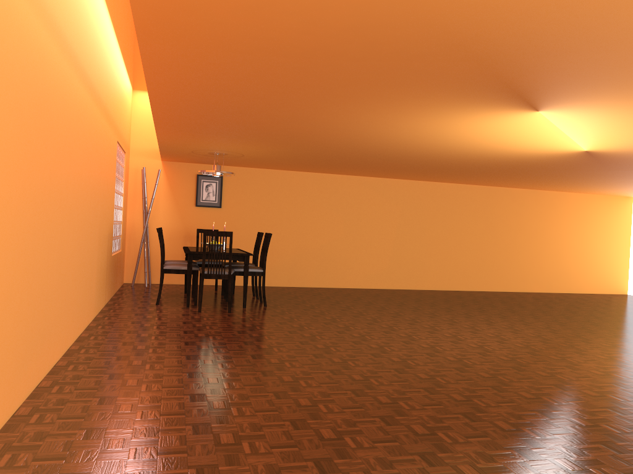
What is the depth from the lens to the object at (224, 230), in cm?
596.7
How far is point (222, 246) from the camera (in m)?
6.165
